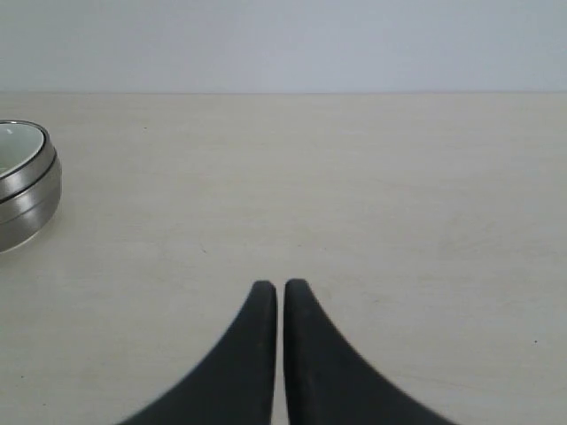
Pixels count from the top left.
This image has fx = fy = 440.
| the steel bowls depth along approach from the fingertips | 0.241 m |
